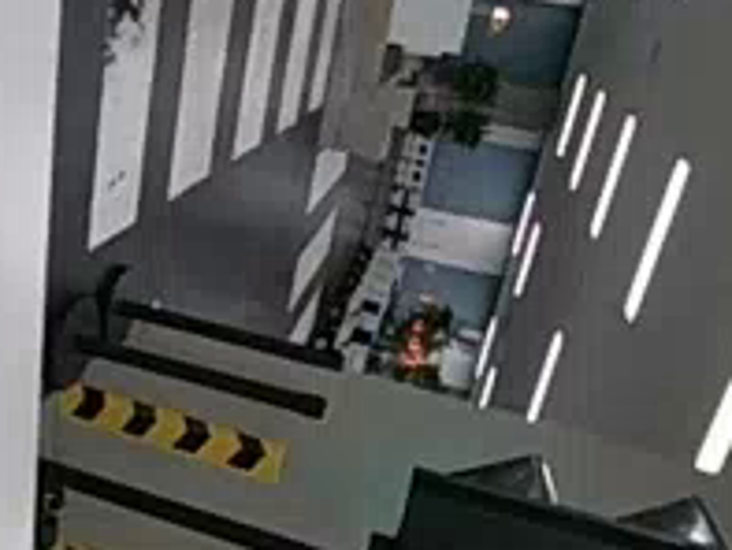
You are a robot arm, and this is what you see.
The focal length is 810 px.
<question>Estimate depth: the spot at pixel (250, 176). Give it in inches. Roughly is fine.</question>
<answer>183 inches.</answer>
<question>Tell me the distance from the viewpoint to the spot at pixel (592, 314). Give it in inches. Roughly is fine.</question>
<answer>315 inches.</answer>
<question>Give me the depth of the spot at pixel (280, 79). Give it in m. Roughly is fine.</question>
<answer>4.83 meters.</answer>
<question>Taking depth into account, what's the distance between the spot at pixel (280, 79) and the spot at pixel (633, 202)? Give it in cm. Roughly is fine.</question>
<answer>404 centimeters.</answer>
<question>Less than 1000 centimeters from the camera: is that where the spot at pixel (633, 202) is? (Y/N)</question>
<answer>Y.</answer>
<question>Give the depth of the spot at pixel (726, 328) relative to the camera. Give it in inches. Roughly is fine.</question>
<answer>188 inches.</answer>
